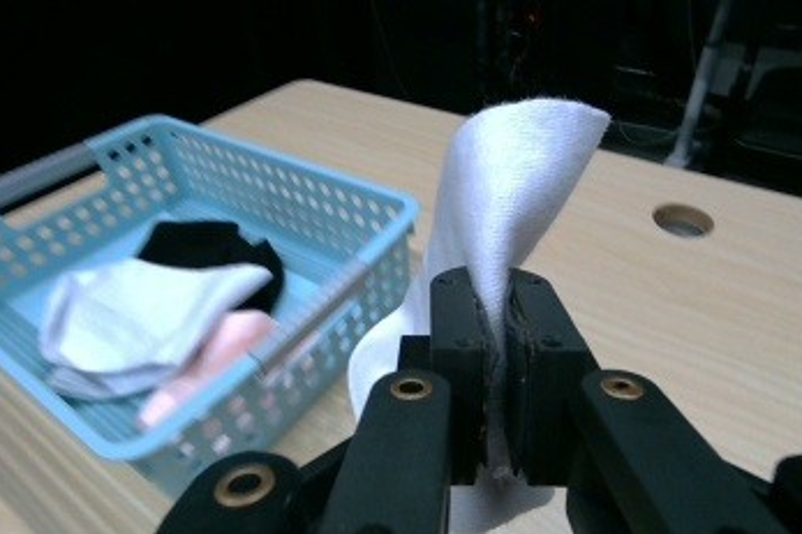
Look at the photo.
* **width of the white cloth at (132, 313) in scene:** 0.131 m.
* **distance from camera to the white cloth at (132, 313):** 0.328 m.
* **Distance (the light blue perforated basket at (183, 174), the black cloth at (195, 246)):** 0.098 m.
